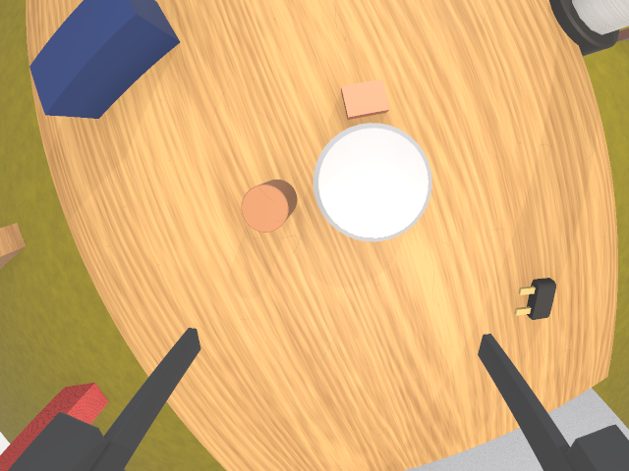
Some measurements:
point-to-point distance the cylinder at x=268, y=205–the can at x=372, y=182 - 7 centimetres
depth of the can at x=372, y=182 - 21 centimetres
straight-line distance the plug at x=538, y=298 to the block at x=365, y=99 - 24 centimetres
